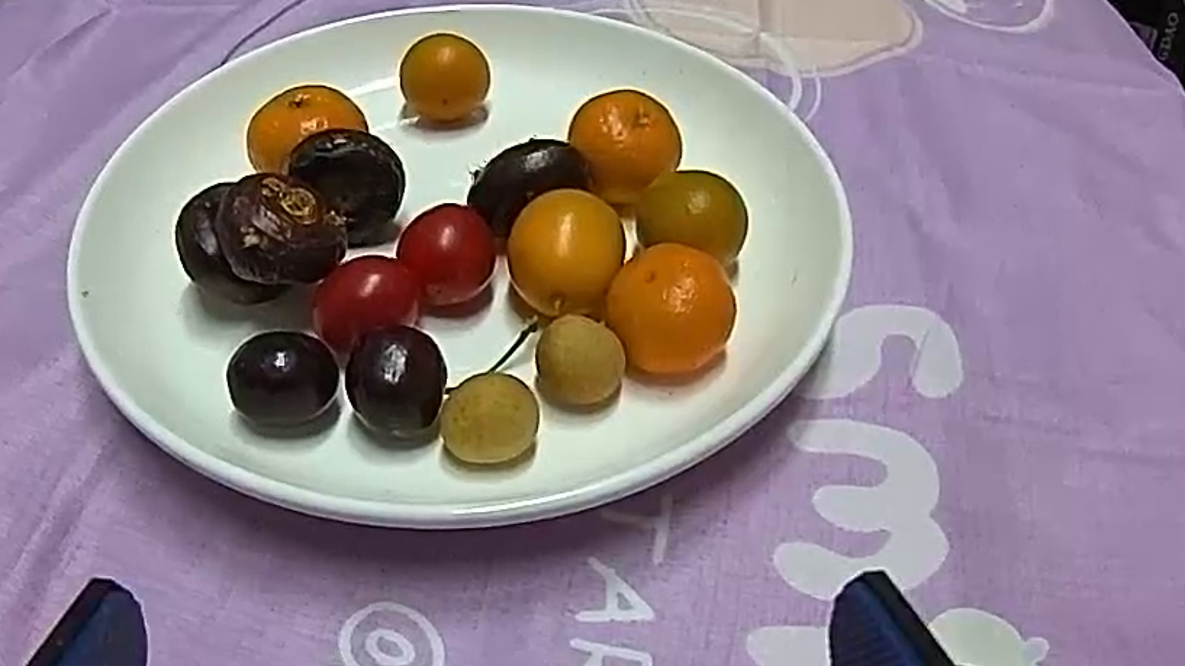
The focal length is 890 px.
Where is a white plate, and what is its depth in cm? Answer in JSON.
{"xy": [155, 338], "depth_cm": 26.9}
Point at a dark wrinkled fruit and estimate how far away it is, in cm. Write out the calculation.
Position in the image: (276, 234)
Edges: (215, 229), (344, 229)
Span in pixels = 344 - 215 = 129 px
Physical span: about 4.0 cm
Distance from the camera = focal length * physical span / span in pixels = 890 * 4.0 / 129 = 27.6 cm
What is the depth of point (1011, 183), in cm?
32.9
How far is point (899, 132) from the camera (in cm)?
35.5
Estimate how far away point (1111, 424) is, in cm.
24.1
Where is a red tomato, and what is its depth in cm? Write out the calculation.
Position in the image: (453, 253)
Edges: (425, 212), (477, 296)
Span in pixels = sqrt((477 - 425)^2 + (296 - 212)^2) = 99 px
Physical span: about 3.0 cm
Distance from the camera = focal length * physical span / span in pixels = 890 * 3.0 / 99 = 27.0 cm
